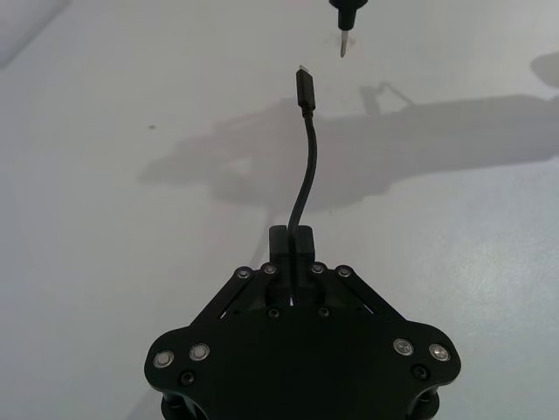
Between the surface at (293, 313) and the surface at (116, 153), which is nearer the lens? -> The surface at (293, 313)
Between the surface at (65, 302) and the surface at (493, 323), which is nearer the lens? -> The surface at (493, 323)
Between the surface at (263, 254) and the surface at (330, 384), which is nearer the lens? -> The surface at (330, 384)
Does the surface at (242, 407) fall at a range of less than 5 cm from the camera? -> No
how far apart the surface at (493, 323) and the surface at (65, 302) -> 26.8 cm
